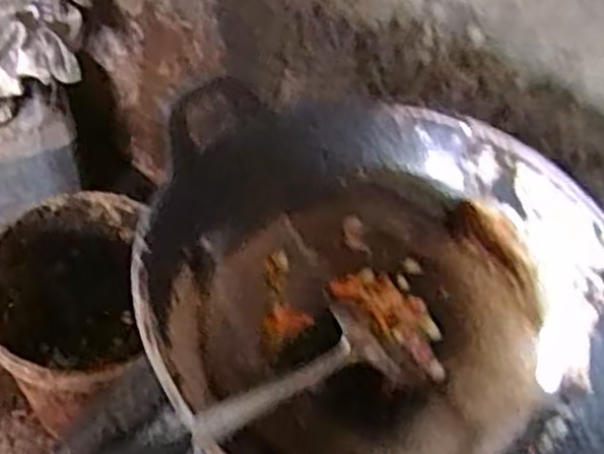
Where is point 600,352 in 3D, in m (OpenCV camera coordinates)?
(0.261, 0.112, 0.777)

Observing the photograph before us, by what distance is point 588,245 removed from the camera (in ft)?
2.67

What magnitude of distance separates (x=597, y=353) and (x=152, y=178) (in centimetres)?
118.5

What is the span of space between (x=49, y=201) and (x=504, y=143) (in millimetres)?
731

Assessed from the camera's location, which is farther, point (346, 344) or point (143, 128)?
point (143, 128)

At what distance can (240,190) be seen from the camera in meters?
0.90

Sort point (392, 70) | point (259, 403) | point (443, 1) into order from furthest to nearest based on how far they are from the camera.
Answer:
point (392, 70)
point (443, 1)
point (259, 403)

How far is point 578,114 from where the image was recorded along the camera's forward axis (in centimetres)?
100.6

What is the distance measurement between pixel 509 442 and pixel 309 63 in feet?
2.14

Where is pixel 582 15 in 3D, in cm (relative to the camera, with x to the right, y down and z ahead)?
(29.1, -22.5, 90.6)

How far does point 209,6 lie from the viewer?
1270mm

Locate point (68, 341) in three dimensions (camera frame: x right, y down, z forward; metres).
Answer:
(-0.455, 0.225, 1.513)

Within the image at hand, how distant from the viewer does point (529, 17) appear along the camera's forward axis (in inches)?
37.15

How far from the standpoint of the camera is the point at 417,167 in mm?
871

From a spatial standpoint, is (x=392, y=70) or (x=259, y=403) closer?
(x=259, y=403)

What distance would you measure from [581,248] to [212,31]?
0.72 meters

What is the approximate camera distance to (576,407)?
0.76 metres

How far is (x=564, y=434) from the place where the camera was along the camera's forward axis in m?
0.75

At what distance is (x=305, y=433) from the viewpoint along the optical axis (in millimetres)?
737

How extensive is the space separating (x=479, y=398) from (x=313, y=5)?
23.92 inches

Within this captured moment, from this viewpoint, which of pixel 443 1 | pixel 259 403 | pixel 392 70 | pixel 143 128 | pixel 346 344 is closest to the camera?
pixel 259 403

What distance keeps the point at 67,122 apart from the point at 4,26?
290mm

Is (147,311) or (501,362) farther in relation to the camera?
(501,362)
